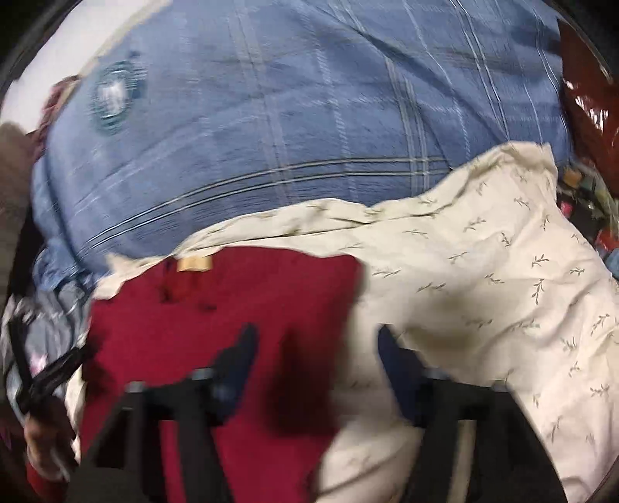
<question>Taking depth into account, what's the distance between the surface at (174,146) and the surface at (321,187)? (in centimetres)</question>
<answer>20.9 cm</answer>
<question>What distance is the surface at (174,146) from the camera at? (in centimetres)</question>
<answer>25.2 cm</answer>
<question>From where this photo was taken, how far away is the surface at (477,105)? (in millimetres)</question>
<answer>174 mm</answer>
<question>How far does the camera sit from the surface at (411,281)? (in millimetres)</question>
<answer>185 mm</answer>
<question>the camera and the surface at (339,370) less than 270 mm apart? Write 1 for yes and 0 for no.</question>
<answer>1</answer>
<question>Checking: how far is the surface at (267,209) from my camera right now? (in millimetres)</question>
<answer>285 mm</answer>
